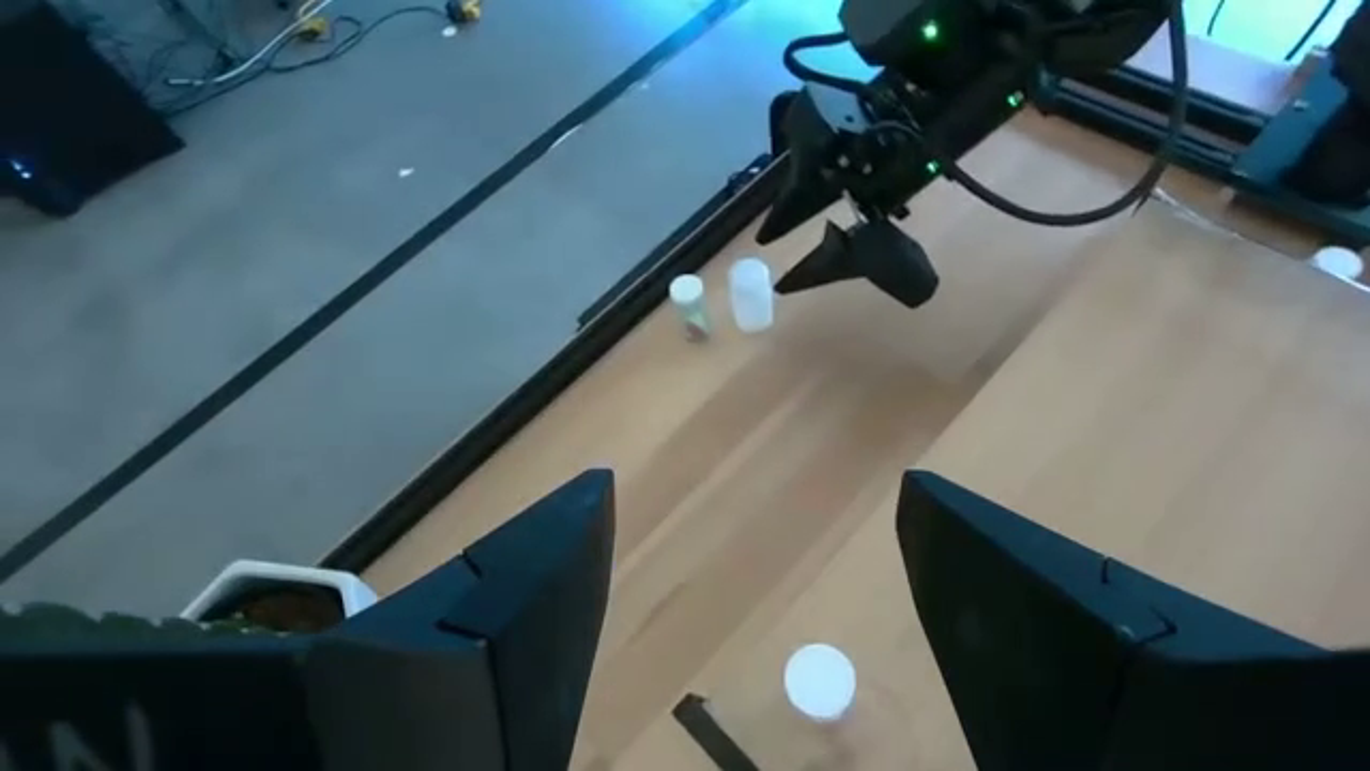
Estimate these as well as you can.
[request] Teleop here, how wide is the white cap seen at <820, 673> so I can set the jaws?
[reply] roughly 2.6 cm
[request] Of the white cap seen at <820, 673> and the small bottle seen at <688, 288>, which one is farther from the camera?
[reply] the small bottle
